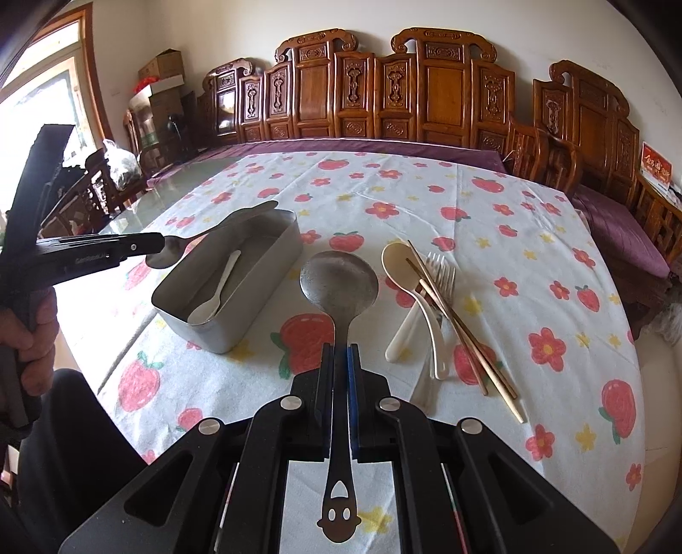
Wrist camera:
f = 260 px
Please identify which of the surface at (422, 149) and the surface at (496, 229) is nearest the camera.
The surface at (496, 229).
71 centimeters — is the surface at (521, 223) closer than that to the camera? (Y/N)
Y.
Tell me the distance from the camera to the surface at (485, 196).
45.1 centimeters.
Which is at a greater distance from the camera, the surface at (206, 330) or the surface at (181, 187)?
The surface at (181, 187).
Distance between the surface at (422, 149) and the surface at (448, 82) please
41.3 centimeters.
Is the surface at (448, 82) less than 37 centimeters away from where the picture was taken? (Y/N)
N.
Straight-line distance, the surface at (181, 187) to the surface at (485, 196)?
85.5 centimeters.
